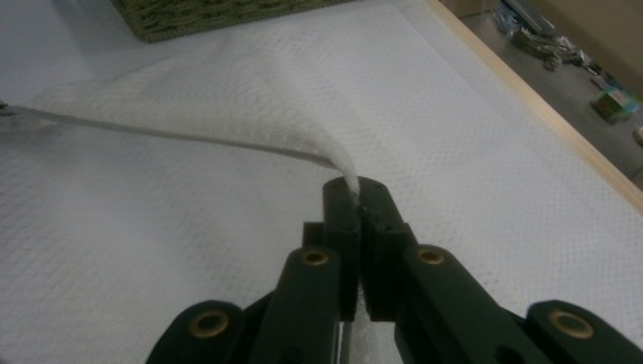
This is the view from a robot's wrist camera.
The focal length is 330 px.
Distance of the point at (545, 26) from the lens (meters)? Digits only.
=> 1.574
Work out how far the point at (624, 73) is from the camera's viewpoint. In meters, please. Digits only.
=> 1.125
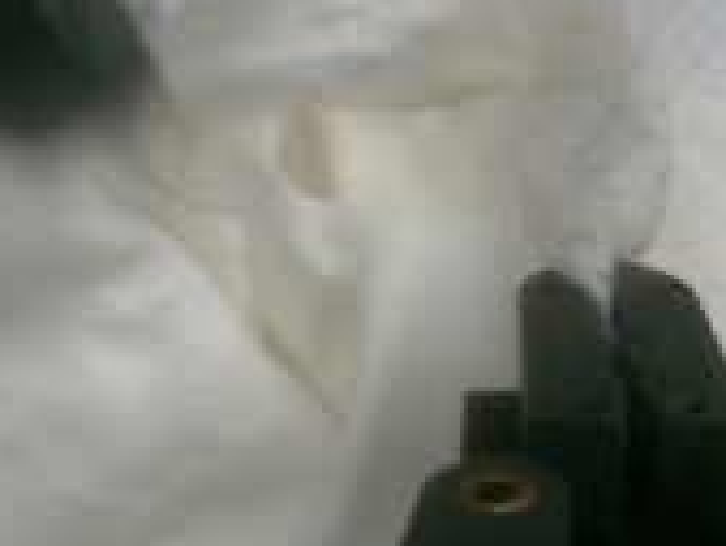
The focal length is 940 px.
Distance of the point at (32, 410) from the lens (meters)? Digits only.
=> 0.189
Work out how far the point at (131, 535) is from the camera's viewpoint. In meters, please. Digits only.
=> 0.189
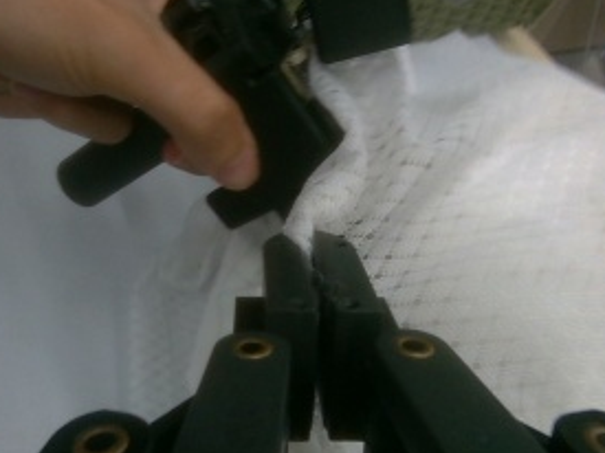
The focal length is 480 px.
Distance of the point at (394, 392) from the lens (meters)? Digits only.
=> 0.064
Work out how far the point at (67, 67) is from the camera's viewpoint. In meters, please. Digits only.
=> 0.126
